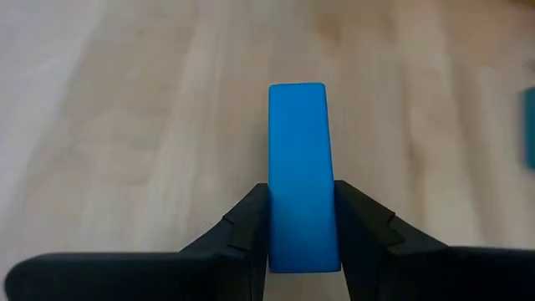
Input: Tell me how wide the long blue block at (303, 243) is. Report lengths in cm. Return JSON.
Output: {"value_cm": 2.3}
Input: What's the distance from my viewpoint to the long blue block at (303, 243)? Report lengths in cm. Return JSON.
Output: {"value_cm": 9.1}
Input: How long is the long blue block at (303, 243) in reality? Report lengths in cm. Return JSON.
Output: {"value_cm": 7.2}
